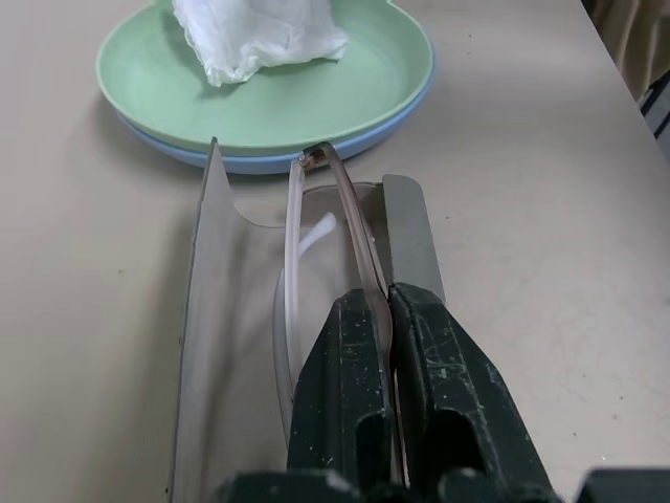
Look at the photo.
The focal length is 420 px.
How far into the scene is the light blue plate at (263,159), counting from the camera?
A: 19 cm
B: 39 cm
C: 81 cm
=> A: 19 cm
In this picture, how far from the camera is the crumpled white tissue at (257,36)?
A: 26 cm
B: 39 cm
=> A: 26 cm
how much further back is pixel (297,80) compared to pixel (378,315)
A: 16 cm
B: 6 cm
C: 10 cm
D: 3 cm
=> A: 16 cm
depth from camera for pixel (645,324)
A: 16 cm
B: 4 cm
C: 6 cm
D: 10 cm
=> A: 16 cm
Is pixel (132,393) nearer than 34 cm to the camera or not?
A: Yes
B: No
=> A: Yes
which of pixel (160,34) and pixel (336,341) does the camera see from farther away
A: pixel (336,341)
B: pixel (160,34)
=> B: pixel (160,34)
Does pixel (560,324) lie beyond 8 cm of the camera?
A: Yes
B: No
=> A: Yes
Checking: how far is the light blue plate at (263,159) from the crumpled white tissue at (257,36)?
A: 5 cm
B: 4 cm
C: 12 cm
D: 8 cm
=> C: 12 cm
